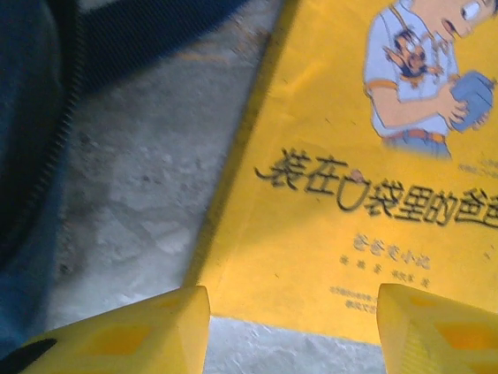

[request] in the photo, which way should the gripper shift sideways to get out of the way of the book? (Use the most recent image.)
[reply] Left
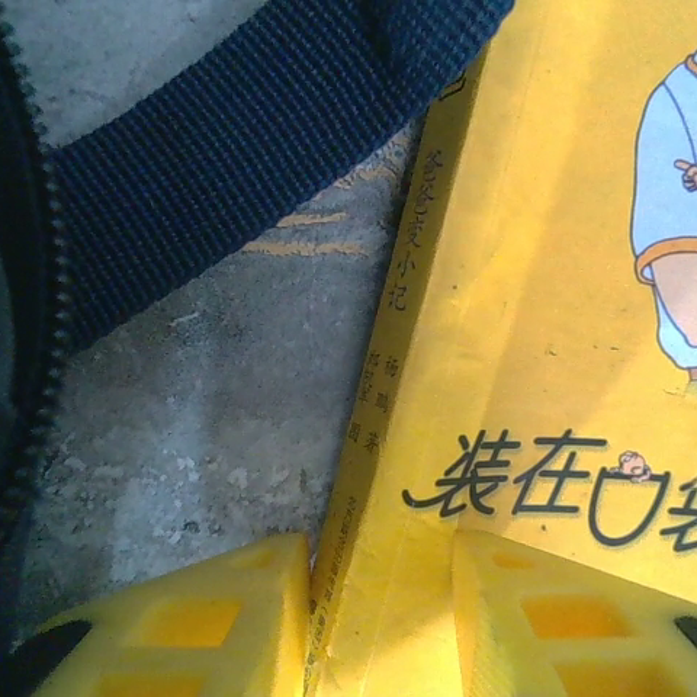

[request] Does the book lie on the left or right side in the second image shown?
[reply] Right
